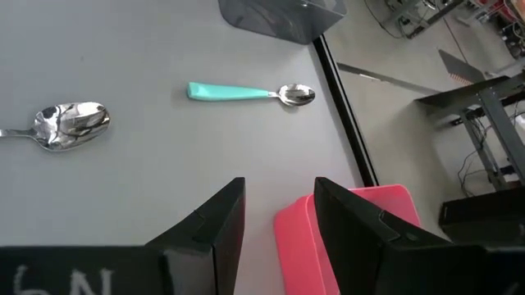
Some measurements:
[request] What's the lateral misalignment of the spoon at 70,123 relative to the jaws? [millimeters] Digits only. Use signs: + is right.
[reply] -167
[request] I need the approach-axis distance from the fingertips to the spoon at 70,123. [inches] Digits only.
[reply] 4.4
